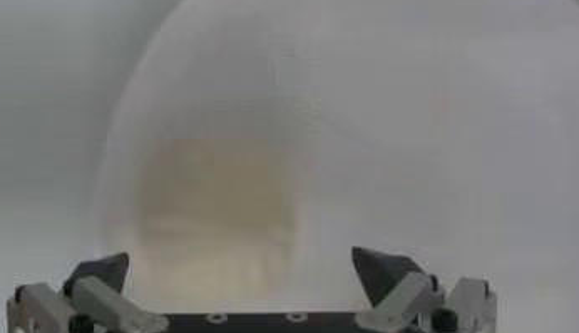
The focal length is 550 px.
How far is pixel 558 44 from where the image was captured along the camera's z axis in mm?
344

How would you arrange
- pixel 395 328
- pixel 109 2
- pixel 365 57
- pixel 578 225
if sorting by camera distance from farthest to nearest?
pixel 578 225
pixel 365 57
pixel 109 2
pixel 395 328

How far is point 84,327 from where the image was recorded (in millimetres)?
148

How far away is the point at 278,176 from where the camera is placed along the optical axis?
29.5cm

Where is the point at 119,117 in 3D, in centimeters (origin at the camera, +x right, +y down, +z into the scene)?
(-8.5, -2.4, 26.6)

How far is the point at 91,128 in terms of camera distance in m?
0.26

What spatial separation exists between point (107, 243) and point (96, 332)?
126mm

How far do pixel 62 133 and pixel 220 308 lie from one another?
12.1 cm

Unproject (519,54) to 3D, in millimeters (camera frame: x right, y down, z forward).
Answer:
(132, -66, 337)

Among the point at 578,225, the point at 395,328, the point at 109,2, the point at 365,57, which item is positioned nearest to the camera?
the point at 395,328

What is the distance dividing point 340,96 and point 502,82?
0.333ft

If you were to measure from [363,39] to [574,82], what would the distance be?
13.8 cm

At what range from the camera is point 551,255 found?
0.35 metres

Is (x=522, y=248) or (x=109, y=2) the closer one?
(x=109, y=2)

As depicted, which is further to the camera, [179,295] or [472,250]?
[472,250]

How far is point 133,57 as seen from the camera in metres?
0.27

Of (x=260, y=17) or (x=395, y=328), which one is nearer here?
(x=395, y=328)

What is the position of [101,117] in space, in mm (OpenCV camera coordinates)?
(-94, -24, 264)

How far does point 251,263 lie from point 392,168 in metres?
0.09

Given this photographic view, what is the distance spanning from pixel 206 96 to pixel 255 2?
56mm

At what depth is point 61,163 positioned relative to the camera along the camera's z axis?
0.26 meters

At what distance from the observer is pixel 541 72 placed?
34.2 cm

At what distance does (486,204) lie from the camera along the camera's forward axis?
0.34 m
